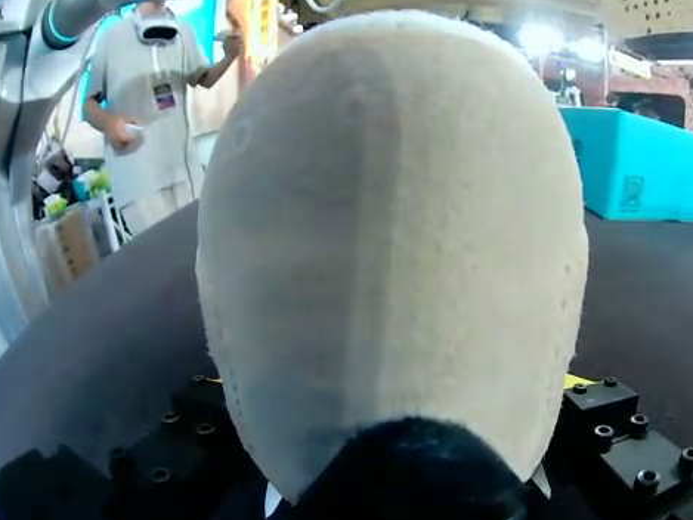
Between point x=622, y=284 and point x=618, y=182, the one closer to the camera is point x=622, y=284.
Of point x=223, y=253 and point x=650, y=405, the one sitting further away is point x=650, y=405.
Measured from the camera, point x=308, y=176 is 44 millimetres away.
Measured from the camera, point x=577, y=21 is 2855 millimetres away.
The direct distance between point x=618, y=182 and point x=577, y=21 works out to 5646 millimetres.
